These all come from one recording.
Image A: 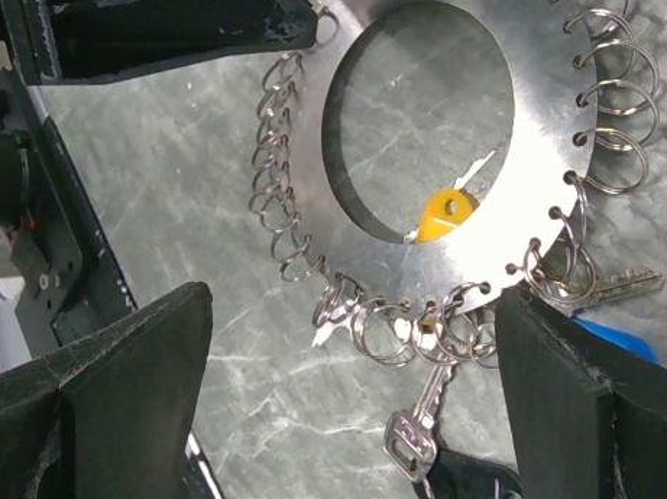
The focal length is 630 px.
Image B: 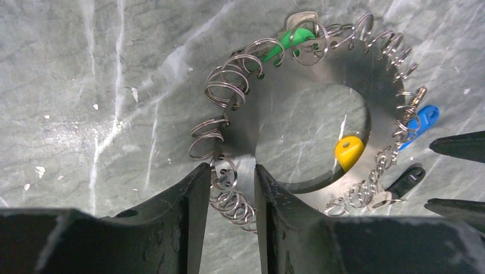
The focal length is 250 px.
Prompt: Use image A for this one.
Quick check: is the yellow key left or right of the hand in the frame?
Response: right

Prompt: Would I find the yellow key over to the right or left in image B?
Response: right

